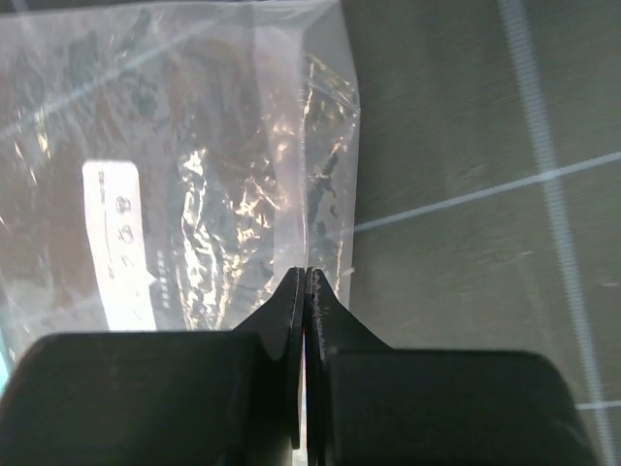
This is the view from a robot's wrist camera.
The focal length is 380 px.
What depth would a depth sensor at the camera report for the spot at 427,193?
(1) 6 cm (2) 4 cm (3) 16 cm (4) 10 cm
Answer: (3)
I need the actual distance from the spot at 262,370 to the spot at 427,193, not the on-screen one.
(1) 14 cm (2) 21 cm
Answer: (1)
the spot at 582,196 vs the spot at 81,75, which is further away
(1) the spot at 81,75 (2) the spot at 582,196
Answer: (1)
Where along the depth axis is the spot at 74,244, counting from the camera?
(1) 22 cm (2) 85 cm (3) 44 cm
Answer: (1)
